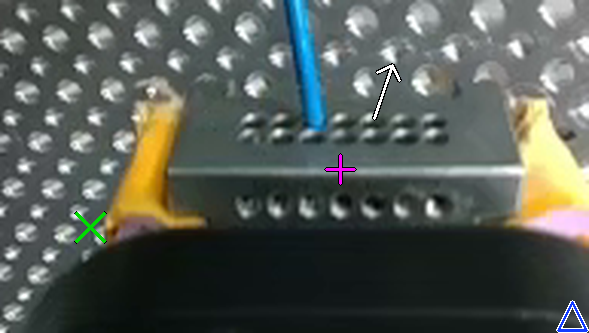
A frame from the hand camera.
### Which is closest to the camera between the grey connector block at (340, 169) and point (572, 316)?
Point (572, 316)

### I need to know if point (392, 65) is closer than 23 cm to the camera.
Nope

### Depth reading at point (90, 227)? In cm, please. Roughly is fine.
Approx. 37 cm

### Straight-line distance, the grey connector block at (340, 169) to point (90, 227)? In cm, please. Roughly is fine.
Approx. 26 cm

